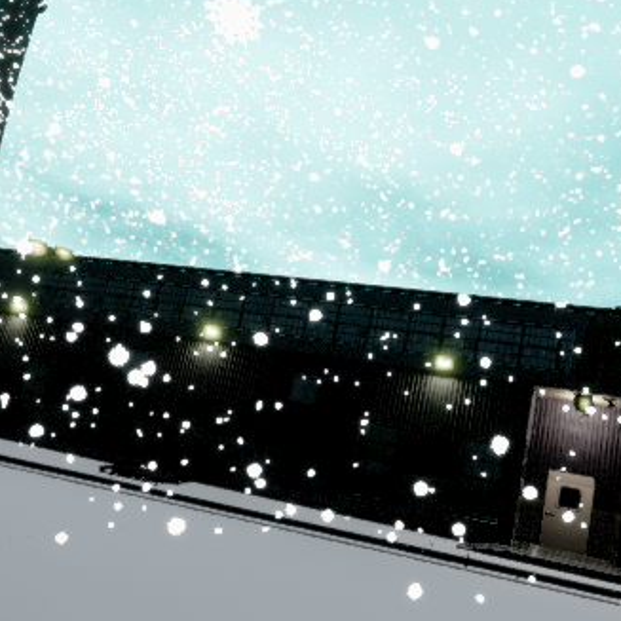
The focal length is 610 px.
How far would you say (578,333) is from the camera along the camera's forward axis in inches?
723

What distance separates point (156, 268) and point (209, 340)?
13.5ft

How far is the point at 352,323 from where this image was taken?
71.2 ft

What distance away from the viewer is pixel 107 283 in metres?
26.5

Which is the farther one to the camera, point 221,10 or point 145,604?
point 145,604

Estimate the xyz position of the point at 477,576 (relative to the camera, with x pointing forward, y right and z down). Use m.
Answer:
(13.65, 4.01, 6.37)

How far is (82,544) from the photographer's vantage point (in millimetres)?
10463

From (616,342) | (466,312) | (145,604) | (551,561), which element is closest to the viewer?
(145,604)

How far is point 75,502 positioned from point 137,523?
227 centimetres

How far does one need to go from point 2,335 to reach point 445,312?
747 inches

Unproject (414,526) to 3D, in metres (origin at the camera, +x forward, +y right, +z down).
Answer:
(18.67, 3.39, 6.97)

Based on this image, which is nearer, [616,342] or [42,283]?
[616,342]

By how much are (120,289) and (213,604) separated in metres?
19.8

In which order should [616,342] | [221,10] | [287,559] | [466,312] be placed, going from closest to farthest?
[221,10] → [287,559] → [616,342] → [466,312]

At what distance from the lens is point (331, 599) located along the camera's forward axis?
9319mm

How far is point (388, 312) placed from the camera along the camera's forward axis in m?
21.3

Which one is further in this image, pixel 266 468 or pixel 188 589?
pixel 266 468

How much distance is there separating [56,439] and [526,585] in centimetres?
1899

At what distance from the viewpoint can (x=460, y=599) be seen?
10.8m

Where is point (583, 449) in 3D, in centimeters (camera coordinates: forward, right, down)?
(1908, 921, 470)

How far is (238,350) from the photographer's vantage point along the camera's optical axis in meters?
23.1

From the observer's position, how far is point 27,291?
27911 mm

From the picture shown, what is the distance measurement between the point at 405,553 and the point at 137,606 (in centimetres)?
903
